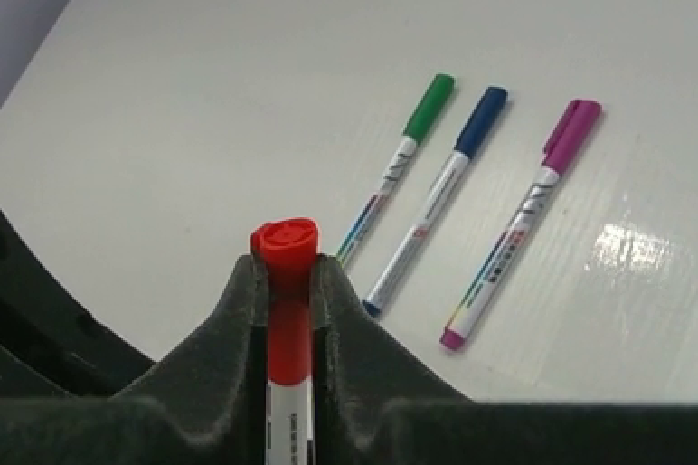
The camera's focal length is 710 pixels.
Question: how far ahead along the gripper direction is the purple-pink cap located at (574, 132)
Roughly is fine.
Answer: about 159 millimeters

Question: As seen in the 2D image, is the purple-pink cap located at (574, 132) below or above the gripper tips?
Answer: above

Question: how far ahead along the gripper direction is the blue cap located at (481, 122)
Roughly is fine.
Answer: about 185 millimeters

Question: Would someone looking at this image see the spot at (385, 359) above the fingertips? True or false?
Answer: false

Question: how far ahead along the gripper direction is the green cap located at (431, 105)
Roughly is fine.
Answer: about 207 millimeters

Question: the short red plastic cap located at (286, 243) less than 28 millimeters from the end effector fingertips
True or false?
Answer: true

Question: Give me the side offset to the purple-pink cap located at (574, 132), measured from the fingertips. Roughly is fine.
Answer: right by 136 millimeters

